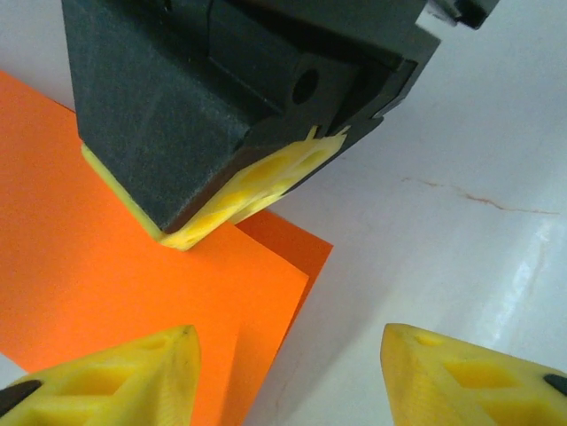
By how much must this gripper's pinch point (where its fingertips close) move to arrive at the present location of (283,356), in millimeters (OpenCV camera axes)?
(-2, 18, 34)

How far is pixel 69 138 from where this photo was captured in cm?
14.1

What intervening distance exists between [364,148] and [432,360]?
8.7 centimetres

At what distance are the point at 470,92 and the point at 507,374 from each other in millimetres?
110

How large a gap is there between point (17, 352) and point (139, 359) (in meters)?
0.096

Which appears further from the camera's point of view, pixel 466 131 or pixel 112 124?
pixel 466 131

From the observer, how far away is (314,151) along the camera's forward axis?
0.078 m

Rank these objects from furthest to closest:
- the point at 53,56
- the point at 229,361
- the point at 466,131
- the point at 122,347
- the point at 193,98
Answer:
the point at 53,56
the point at 466,131
the point at 229,361
the point at 122,347
the point at 193,98

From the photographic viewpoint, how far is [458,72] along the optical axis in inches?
5.44

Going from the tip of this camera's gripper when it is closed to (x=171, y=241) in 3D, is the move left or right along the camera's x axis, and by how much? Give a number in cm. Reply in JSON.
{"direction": "left", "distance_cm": 2.7}

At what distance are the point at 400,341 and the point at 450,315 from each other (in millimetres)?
55

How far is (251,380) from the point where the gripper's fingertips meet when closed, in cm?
3.0

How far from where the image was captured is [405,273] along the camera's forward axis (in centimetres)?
12.7

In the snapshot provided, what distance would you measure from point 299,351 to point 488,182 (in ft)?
0.308

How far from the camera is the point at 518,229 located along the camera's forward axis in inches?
4.92

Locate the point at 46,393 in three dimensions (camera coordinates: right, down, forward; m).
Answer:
(-0.042, 0.032, 0.061)

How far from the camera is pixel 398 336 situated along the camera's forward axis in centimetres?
8.1

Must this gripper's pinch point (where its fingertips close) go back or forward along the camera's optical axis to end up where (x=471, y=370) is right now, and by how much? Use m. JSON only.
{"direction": "back", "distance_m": 0.022}

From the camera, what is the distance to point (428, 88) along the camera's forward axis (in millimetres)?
139

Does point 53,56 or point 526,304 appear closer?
point 526,304

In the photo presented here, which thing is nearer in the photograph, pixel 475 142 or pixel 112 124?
pixel 112 124

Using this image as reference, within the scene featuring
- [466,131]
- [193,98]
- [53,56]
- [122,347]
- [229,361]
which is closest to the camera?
[193,98]

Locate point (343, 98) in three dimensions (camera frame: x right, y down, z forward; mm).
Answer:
(12, -22, 67)

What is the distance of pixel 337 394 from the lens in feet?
0.404

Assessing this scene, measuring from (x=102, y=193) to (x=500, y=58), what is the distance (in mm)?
165

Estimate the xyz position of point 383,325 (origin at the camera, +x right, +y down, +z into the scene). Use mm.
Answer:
(36, 41, 125)

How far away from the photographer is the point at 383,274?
128 millimetres
